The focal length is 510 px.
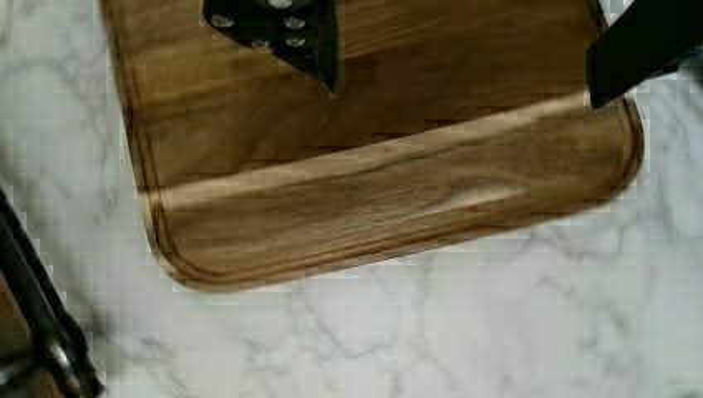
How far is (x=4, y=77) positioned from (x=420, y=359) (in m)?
0.404

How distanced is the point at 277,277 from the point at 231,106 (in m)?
0.139

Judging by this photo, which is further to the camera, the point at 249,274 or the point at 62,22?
the point at 62,22

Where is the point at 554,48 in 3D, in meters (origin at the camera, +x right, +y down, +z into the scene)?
(0.159, -0.118, 0.418)

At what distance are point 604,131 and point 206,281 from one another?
0.331 meters

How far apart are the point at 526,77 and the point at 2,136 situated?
0.423 meters

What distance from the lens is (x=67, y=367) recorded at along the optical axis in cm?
30.7

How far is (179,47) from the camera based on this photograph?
410 mm

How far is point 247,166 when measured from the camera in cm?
39.6

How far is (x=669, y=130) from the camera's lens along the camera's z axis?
1.407 feet

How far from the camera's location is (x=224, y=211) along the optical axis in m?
0.391

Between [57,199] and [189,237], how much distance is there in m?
0.115

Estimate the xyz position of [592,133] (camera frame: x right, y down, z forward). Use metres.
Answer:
(0.186, -0.048, 0.408)

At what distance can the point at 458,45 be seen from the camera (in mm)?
417

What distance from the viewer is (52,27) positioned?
421 millimetres

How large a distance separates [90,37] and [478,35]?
317mm

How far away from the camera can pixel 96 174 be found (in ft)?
1.335

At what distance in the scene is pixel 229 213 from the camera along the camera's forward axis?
0.390 meters

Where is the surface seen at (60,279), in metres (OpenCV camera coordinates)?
(-0.230, 0.066, 0.396)
